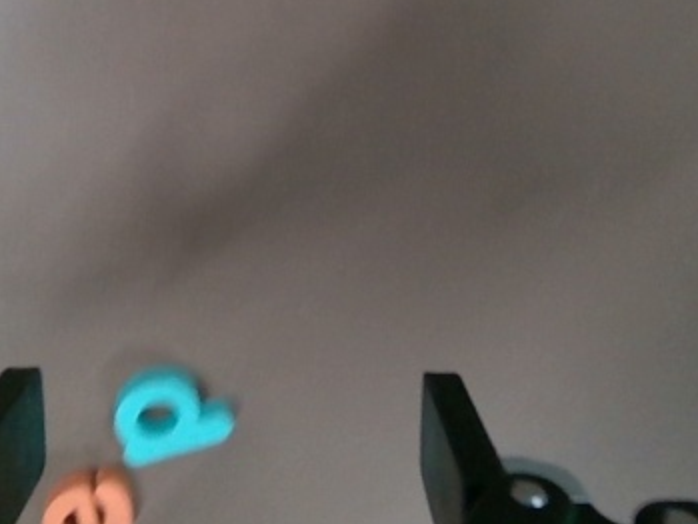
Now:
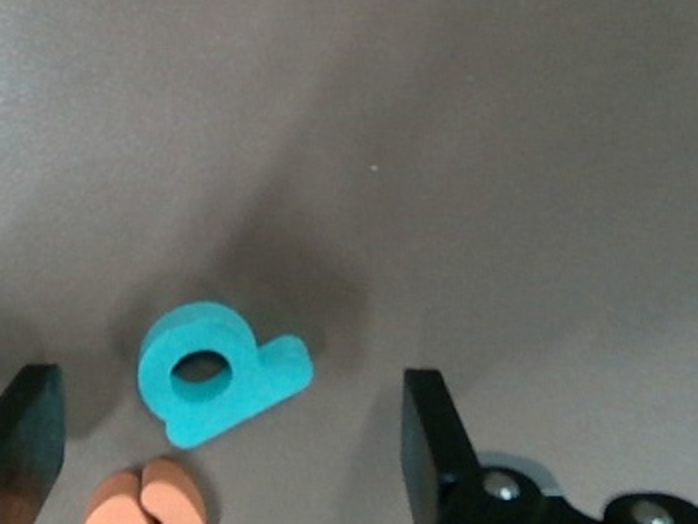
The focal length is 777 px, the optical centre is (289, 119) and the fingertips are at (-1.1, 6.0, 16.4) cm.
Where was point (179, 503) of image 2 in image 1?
[117, 500]
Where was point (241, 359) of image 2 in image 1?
[186, 415]
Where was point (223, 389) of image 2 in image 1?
[169, 432]
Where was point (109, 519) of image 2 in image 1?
[67, 502]
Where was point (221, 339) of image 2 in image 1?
[176, 401]
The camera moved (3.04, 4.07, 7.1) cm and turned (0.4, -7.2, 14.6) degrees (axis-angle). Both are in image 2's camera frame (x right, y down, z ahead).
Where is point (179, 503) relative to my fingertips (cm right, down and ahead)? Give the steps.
Same point in image 1: (117, 500)
Lens distortion: small
Without the rotation = (117, 500) rotated by (-0.4, 7.2, -14.6) degrees = (316, 521)
Shift in x = 316 - 179 = 137 px
Pixels from centre = 316 - 289 = 27 px
Depth = (focal length · move right - pixels from centre · move ahead) / shift = (777 · 3.04 - 27 · 7.1) / 137 = (2362.08 - 191.7) / 137 = 2170.38 / 137 = 15.8 cm
Right of the camera = (x - centre x) · depth / focal length = (179 - 289) · 15.8 / 777 = -2.2 cm
Down from the camera = (y - centre y) · depth / focal length = (503 - 119) · 15.8 / 777 = 7.8 cm
From the fingertips = (right, down, depth) - fingertips = (-2.2, 7.8, 15.8) - (-1.1, 6.0, 16.4) = (-1.1, 1.8, -0.6) cm
If I closed now, would that point be between the fingertips? no
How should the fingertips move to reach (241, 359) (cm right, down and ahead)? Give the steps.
Same point in image 1: (186, 415)
Lens distortion: small
Without the rotation = (186, 415) rotated by (-0.4, 7.2, -14.6) degrees = (361, 424)
Shift in x = 361 - 241 = 120 px
Pixels from centre = 361 - 289 = 72 px
Depth = (focal length · move right - pixels from centre · move ahead) / shift = (777 · 3.04 - 72 · 7.1) / 120 = (2362.08 - 511.2) / 120 = 1850.88 / 120 = 15.4 cm
Right of the camera = (x - centre x) · depth / focal length = (241 - 289) · 15.4 / 777 = -1.0 cm
Down from the camera = (y - centre y) · depth / focal length = (359 - 119) · 15.4 / 777 = 4.8 cm
From the fingertips = (right, down, depth) - fingertips = (-1.0, 4.8, 15.4) - (-1.1, 6.0, 16.4) = (0.1, -1.2, -1.0) cm
If I closed now, would that point be between the fingertips? maybe
